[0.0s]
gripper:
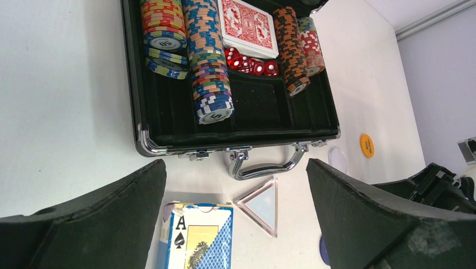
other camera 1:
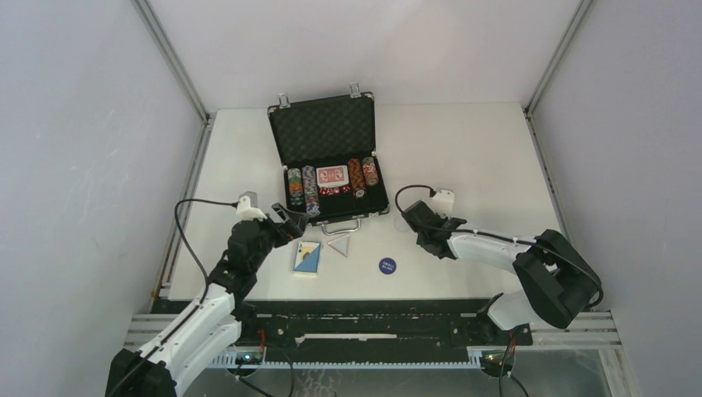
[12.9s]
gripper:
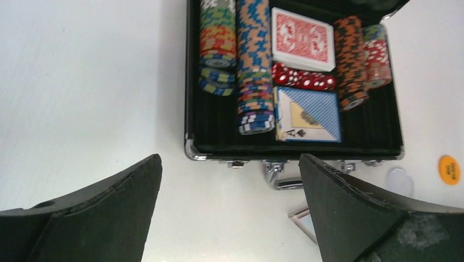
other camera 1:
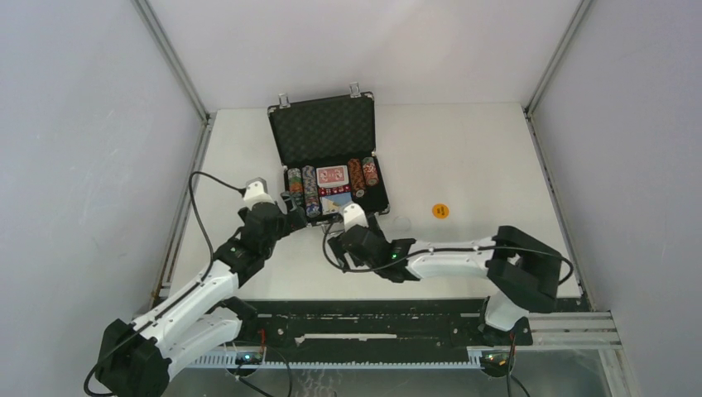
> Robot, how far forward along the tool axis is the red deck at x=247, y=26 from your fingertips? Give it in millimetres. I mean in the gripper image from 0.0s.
217 millimeters
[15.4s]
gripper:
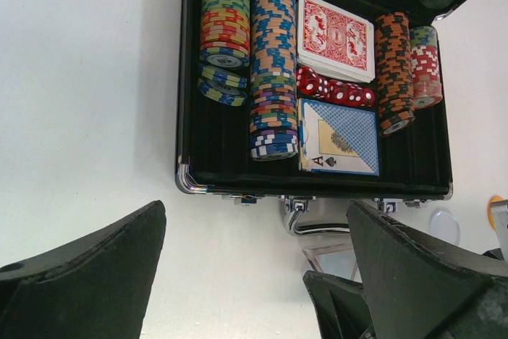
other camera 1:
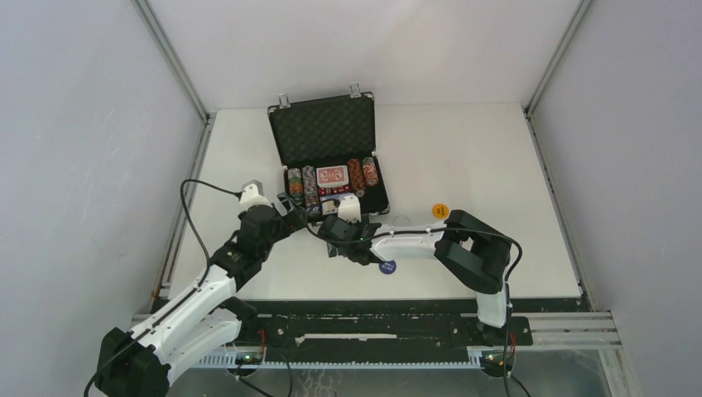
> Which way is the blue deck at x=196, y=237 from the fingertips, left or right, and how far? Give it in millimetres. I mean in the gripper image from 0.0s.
36 millimeters to the left
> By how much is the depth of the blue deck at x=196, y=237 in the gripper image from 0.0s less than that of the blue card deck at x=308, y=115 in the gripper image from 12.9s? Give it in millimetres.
74 millimeters
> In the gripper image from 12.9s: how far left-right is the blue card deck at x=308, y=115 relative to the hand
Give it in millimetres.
93 millimeters to the right
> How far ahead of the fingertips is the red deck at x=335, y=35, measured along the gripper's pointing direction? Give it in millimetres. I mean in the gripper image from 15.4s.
209 millimeters
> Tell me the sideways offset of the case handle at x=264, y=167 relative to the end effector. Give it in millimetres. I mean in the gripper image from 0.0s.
33 millimeters to the right
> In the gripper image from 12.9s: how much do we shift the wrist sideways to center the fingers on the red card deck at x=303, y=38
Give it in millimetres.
93 millimeters to the right
